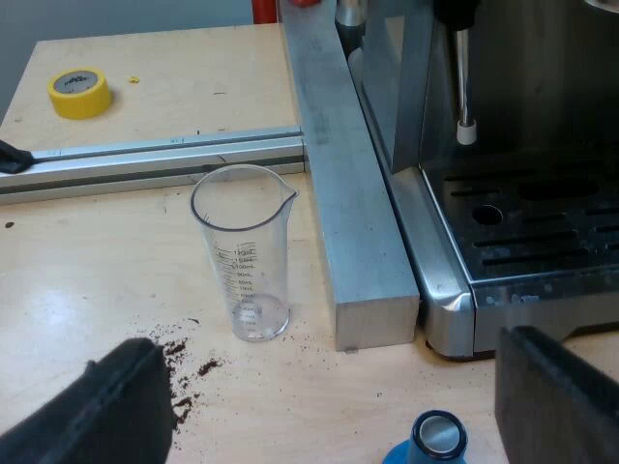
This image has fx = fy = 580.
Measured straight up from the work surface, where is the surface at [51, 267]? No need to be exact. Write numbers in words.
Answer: zero millimetres
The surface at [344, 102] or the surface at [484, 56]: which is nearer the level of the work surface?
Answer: the surface at [344, 102]
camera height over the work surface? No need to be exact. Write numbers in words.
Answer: three hundred thirty-four millimetres
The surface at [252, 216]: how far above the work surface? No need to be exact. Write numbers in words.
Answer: eighty millimetres
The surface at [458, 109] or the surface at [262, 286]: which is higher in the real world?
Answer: the surface at [458, 109]
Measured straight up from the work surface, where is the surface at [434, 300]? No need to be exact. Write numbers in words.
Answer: fifty-three millimetres
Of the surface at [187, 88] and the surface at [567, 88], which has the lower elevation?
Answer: the surface at [187, 88]
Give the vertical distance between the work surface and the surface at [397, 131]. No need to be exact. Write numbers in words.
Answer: eighty-six millimetres
